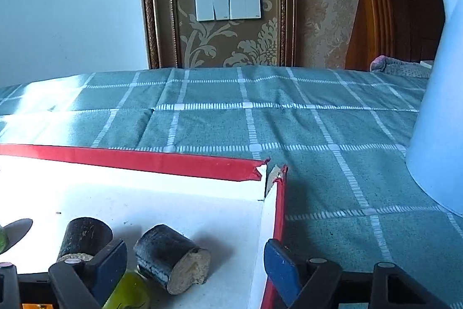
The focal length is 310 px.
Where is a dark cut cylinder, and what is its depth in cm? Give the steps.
Pixel: (167, 256)
Endpoints: (158, 282), (186, 237)
Apparent span = √((186 − 158)² + (282 − 237)²) = 53 px
Real span ≈ 3.1 cm
Depth = focal length × real span / apparent span = 310 × 3.1 / 53 = 18.1 cm
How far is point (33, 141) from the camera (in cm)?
37.0
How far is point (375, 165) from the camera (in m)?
0.286
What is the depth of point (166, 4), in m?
0.684
